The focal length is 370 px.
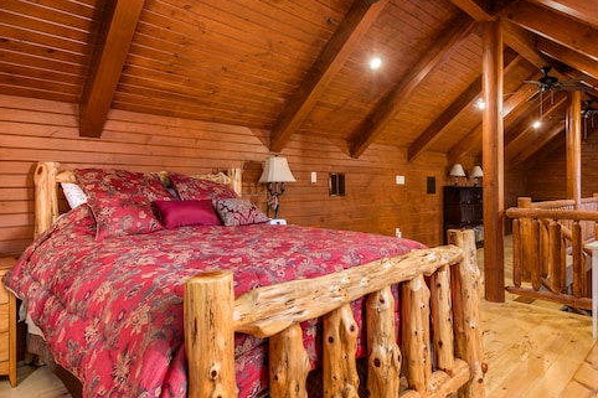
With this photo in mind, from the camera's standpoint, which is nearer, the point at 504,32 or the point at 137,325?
the point at 137,325

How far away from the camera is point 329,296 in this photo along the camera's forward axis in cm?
121

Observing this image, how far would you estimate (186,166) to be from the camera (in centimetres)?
351

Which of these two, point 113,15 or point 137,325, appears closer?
point 137,325

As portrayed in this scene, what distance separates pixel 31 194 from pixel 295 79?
8.19 ft

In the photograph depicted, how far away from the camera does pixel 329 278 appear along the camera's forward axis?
4.04 feet

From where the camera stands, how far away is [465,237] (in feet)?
6.14

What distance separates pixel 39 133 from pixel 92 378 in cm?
232

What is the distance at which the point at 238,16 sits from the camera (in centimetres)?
298

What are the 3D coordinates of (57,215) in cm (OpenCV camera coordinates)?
(-171, 11, 266)

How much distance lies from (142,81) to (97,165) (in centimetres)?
77

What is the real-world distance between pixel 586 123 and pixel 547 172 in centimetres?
139

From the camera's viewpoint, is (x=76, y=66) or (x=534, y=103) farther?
(x=534, y=103)

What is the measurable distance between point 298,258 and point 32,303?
53.0 inches

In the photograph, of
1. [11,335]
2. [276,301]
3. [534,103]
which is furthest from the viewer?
[534,103]

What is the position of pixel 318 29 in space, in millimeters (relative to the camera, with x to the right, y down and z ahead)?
(179, -1586, 3438)

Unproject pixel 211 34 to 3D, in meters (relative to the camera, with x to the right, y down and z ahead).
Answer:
(-0.71, -1.34, 3.00)

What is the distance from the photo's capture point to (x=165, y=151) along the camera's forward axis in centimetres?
339

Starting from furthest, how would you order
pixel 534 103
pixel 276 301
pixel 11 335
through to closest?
pixel 534 103 > pixel 11 335 > pixel 276 301

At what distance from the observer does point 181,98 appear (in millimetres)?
3366

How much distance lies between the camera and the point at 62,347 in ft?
4.49

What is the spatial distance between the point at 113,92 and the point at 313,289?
94.3 inches

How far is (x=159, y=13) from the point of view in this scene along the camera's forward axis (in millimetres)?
2670
